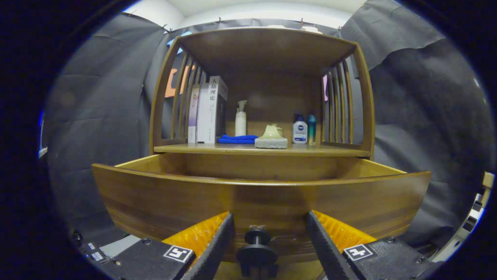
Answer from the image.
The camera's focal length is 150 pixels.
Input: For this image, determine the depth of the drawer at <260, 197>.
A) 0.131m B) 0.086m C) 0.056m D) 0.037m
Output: A
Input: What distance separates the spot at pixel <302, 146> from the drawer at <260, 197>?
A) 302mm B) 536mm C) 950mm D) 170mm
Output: A
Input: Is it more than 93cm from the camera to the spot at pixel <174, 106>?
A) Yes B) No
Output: B
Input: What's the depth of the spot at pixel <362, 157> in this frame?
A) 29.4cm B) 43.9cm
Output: A
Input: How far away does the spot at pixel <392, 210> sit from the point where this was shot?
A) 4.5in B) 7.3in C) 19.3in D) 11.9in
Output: A
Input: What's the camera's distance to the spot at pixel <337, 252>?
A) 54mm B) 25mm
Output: A
